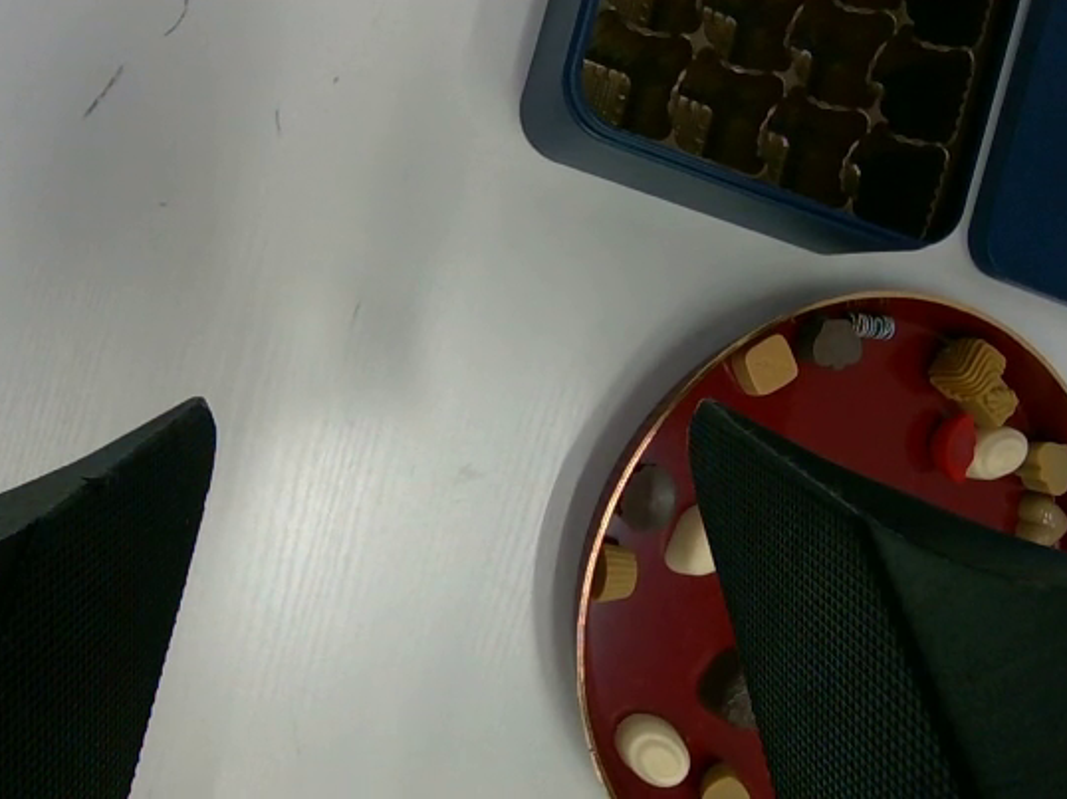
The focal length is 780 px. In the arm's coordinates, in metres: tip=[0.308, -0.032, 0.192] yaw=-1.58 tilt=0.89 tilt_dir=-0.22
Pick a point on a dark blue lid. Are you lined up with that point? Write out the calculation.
Dark blue lid: at (1036, 219)
Where the gripper would land if lowered vertically: (349, 367)
Error right in the image ≈ 0.353 m
Error up in the image ≈ 0.070 m
Image right, in the arm's axes = (cos(yaw), sin(yaw)) = (cos(-1.58), sin(-1.58)) = (-0.009, -1.000)
Image up, in the arm's axes = (-sin(yaw), cos(yaw)) = (1.000, -0.009)
Move = error right · image right + error up · image up = 0.353 · (-0.009, -1.000) + 0.070 · (1.000, -0.009) = (0.067, -0.354) m
New position = tip + move = (0.308, -0.032) + (0.067, -0.354) = (0.375, -0.386) m
Length of the move = √(0.067² + (-0.354)²) = 0.360 m
Lined up (within 0.02 m)? 0.360 ≥ 0.02, so no
